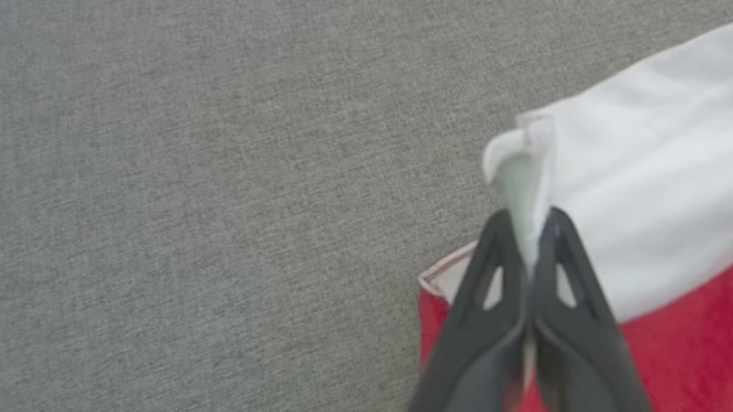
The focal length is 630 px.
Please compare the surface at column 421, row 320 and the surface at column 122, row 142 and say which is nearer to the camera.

Depth-wise, of the surface at column 421, row 320 and the surface at column 122, row 142, the nearer is the surface at column 421, row 320.

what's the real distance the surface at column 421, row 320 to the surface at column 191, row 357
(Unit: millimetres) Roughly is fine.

The distance of the surface at column 421, row 320 from the surface at column 191, row 357 is about 73 millimetres.

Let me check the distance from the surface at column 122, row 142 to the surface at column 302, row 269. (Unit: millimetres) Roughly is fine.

The segment joining the surface at column 122, row 142 and the surface at column 302, row 269 has a length of 85 millimetres.

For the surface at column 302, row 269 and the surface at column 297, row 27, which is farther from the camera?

For the surface at column 302, row 269 versus the surface at column 297, row 27, the deeper object is the surface at column 297, row 27.

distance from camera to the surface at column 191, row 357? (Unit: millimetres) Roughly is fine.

Looking through the camera, the surface at column 191, row 357 is about 213 millimetres away.

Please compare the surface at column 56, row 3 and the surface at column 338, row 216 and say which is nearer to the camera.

Of the surface at column 56, row 3 and the surface at column 338, row 216, the one in front from the camera's view is the surface at column 338, row 216.

